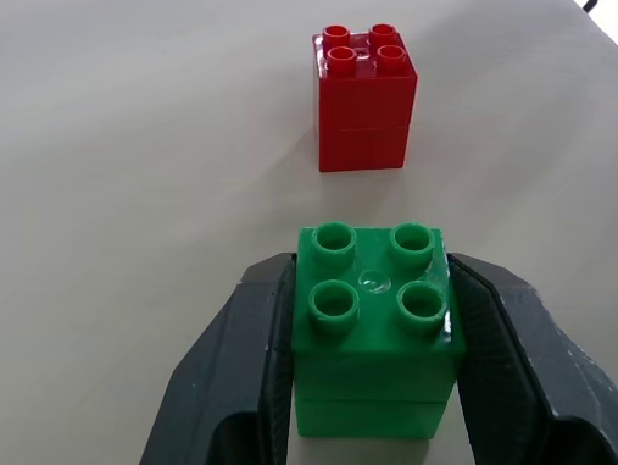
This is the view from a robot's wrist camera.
1. i need the depth for the spot at (313,170)
Give it in cm. Answer in a sentence.
The distance from the camera to the spot at (313,170) comes out to 17.4 centimetres.
2. Guess how far the green cube @ (374,325) is from the lens. Give it in cm. Answer in a sentence.
The picture puts the green cube @ (374,325) at a depth of 8.1 centimetres.
3. Say the depth of the spot at (461,393). Give it in cm. Answer in a sentence.
The picture puts the spot at (461,393) at a depth of 8.1 centimetres.
4. Next, the distance between the spot at (418,335) and the green cube @ (374,325). Give it in cm. Answer in a sentence.
The estimated distance from the green cube @ (374,325) to the spot at (418,335) is 0.8 centimetres.
5. How much distance separates the camera from the spot at (415,430) (cm)? Answer in a sentence.
Judging by eye, the spot at (415,430) is 10.2 centimetres from the camera.
6. Camera-to-spot at (393,461) range (cm)? Tell me briefly.
The spot at (393,461) sits 10.2 centimetres from the camera.
7. what depth is the spot at (256,327) at
Give it in cm. Answer in a sentence.
The distance between the lens and the spot at (256,327) is 6.9 centimetres.
